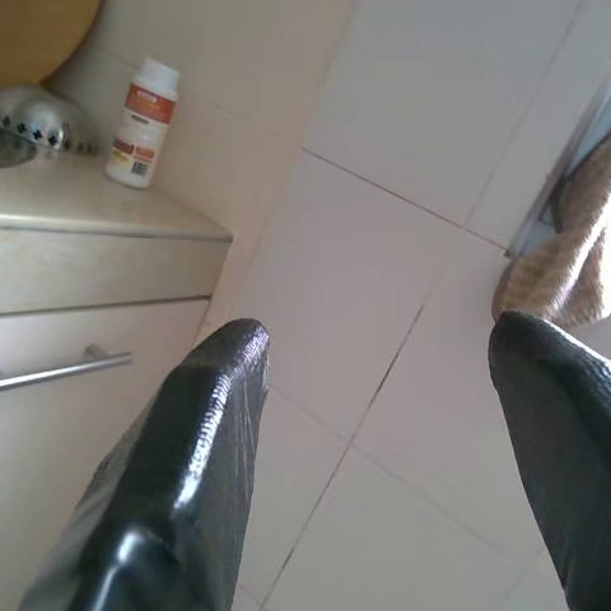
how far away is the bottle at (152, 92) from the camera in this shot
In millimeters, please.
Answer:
~553 millimeters
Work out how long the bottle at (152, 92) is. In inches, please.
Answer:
~5.3 inches
